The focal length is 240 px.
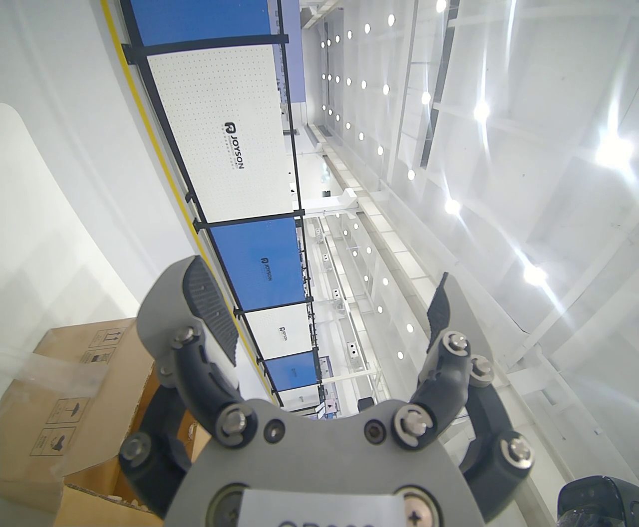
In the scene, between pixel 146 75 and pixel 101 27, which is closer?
pixel 101 27

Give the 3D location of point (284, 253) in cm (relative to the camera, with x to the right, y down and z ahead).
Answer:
(-50.3, -12.7, 310.1)

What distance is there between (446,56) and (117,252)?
461.0 centimetres

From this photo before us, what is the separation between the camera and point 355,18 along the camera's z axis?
4.568 m

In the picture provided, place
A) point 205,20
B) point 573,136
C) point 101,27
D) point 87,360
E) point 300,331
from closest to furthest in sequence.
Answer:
point 87,360, point 101,27, point 205,20, point 573,136, point 300,331

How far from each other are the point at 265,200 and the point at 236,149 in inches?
22.82

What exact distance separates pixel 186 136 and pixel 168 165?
326 millimetres

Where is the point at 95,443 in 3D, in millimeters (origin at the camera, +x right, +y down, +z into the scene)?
(-266, 209, 250)

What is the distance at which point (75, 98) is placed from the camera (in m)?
1.156

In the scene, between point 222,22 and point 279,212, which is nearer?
point 222,22

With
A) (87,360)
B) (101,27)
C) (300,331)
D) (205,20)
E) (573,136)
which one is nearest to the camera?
(87,360)

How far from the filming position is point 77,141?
1.166 m

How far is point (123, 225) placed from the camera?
147.6 centimetres

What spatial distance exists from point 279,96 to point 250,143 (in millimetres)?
483

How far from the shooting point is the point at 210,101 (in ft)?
6.421

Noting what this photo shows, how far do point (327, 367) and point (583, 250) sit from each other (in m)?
4.279

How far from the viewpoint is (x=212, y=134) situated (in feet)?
6.965

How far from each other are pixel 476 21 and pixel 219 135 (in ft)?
11.517

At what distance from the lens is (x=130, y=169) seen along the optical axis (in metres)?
1.607

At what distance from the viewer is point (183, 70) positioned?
5.863ft

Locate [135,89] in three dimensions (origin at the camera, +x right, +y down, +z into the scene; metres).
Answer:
(-1.476, -1.362, 1.735)

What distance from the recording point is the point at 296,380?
499.8 centimetres

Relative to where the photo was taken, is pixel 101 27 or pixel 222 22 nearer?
pixel 101 27
